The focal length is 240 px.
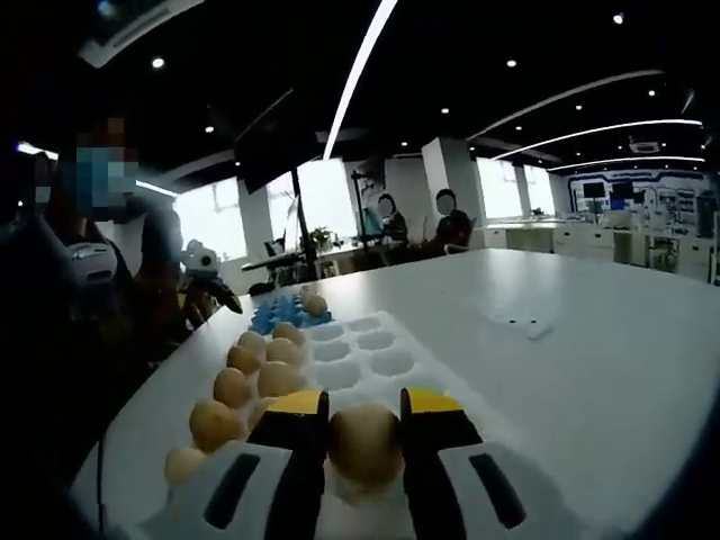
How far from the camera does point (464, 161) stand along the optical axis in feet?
13.607

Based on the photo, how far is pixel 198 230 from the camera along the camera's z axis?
424.2cm

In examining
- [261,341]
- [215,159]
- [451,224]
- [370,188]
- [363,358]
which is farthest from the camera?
[215,159]

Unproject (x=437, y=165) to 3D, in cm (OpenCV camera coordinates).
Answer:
(145.7, -227.4, 422.4)

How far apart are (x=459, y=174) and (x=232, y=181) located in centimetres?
485.5

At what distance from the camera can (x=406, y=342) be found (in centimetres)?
24.8

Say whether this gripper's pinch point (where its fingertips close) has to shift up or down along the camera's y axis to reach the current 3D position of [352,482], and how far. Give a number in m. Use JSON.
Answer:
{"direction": "down", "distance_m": 0.030}

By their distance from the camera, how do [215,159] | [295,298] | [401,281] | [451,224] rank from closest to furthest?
[295,298]
[401,281]
[451,224]
[215,159]

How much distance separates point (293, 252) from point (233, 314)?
1.443 ft

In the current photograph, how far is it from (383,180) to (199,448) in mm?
1995

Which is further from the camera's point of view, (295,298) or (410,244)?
(410,244)

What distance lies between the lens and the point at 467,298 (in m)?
0.439

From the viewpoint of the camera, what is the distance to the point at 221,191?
434.1cm

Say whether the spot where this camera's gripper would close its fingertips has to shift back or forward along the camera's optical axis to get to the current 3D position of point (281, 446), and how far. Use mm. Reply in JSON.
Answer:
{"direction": "back", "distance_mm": 70}

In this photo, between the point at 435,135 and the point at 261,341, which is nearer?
the point at 261,341

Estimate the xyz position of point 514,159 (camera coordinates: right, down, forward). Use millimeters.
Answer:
(4279, -3425, 5139)

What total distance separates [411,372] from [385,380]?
0.023 metres

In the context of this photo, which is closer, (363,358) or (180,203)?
(363,358)

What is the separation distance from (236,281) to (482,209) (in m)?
5.505

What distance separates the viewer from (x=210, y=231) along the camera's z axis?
14.261 ft

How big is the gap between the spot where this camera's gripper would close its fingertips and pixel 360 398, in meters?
0.057

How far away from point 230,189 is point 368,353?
218.05 inches

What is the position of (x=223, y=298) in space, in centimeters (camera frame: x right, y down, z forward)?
(-29.9, 4.1, 44.0)

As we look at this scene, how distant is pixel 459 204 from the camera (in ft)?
13.810

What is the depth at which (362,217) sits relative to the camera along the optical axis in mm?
2124

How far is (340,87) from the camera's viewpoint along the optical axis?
234.7 cm

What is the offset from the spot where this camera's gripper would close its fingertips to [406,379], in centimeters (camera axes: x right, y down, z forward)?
(2.4, 2.8, 5.6)
